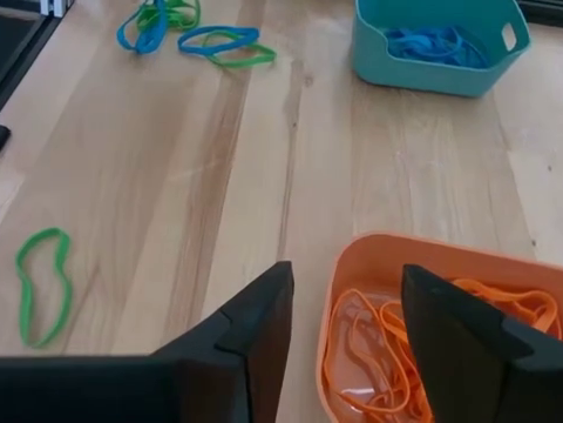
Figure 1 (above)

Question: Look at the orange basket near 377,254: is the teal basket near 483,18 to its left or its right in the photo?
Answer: right

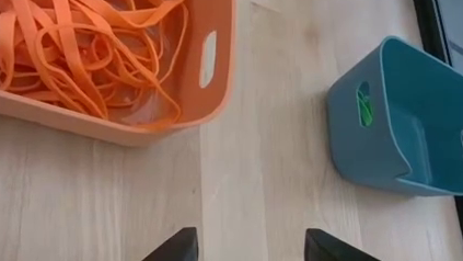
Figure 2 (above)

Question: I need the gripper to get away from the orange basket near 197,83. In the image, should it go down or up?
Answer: down

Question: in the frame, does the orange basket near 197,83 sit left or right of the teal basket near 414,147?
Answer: left

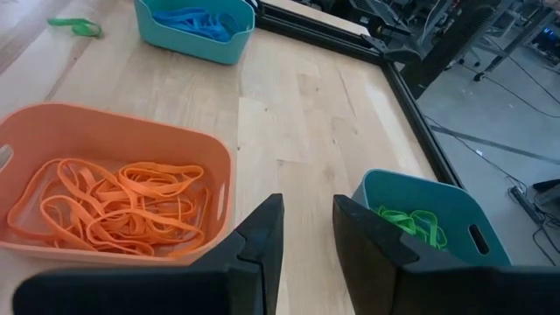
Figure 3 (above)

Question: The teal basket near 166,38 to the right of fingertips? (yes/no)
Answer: No.

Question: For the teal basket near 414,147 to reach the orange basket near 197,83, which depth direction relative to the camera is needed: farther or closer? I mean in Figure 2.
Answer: closer

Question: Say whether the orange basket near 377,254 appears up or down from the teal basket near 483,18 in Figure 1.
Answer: down

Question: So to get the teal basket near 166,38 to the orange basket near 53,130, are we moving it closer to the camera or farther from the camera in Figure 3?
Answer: closer

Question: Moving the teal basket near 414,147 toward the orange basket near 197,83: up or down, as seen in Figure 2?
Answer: up

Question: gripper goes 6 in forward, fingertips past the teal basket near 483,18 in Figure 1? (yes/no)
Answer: No.

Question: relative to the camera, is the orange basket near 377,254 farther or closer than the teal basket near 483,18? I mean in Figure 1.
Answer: closer

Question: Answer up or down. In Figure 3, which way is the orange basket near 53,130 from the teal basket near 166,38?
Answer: down

